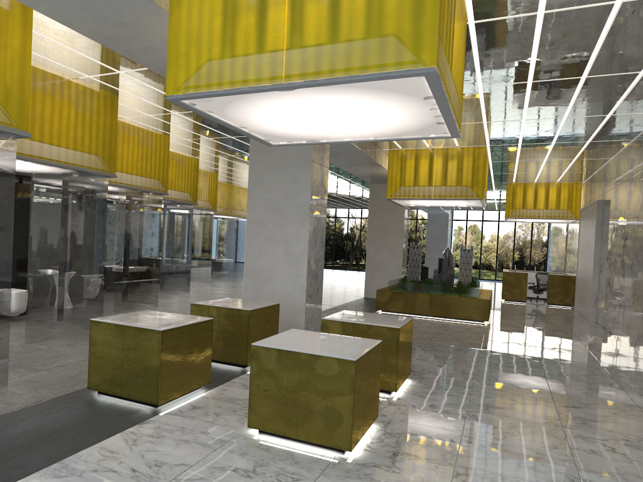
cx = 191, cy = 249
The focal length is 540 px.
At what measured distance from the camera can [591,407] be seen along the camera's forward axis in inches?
342

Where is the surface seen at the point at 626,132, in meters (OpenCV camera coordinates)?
(12.01, -3.21, 14.78)

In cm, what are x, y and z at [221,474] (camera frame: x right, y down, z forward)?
(30, 234, 554)

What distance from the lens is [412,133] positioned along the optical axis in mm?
8038

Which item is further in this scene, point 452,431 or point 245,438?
point 452,431

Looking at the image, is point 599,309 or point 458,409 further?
point 599,309

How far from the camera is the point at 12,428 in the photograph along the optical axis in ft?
21.5

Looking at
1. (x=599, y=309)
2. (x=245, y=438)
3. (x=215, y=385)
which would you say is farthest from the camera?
(x=599, y=309)

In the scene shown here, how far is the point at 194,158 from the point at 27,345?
13.8 meters

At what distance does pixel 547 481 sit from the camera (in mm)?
5754

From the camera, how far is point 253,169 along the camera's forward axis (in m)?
13.2

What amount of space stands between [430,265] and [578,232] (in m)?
18.6

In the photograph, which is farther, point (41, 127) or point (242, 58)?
point (41, 127)

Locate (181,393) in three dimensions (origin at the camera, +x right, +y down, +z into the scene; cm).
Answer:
(-16, 212, 789)

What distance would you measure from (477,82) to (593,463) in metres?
7.78

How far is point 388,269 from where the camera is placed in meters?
24.8

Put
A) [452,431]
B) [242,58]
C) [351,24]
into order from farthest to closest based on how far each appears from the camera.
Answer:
[452,431], [242,58], [351,24]

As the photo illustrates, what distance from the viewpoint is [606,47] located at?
8833 millimetres

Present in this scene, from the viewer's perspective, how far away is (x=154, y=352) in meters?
7.41

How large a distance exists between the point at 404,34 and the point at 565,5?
4008 millimetres

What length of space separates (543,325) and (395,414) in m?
13.9

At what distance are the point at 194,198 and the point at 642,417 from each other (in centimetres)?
1719

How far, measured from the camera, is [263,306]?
10487mm
